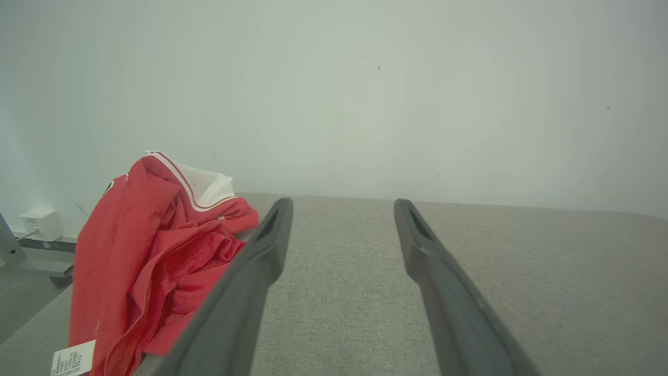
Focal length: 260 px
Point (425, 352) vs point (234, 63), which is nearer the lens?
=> Point (425, 352) is nearer the lens.
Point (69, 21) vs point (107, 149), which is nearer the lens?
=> Point (69, 21) is nearer the lens.
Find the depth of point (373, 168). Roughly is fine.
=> Depth: 64 centimetres.
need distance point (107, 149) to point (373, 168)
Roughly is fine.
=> roughly 69 centimetres
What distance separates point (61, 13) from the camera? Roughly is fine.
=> Somewhere near 53 centimetres.
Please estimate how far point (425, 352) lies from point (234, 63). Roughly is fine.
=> Around 61 centimetres, point to point.
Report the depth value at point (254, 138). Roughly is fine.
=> It's 62 centimetres away.
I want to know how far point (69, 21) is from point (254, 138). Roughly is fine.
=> Just about 48 centimetres.
